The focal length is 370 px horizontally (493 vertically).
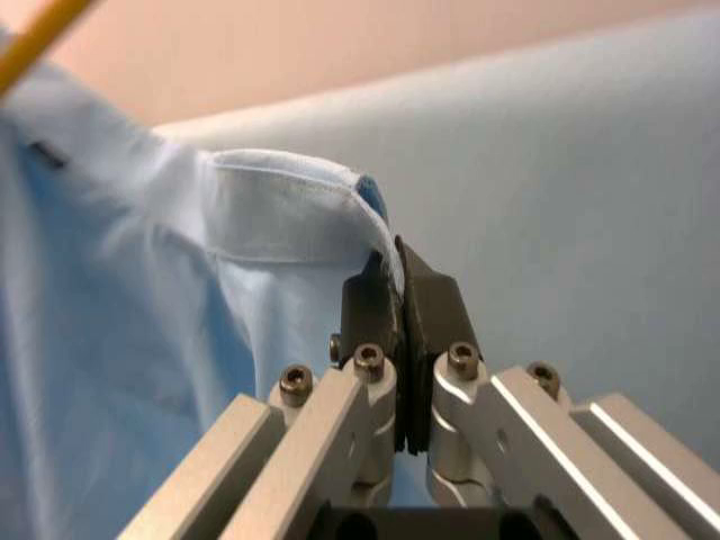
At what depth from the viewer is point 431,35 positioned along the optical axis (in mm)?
528

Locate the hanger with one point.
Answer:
(41, 39)
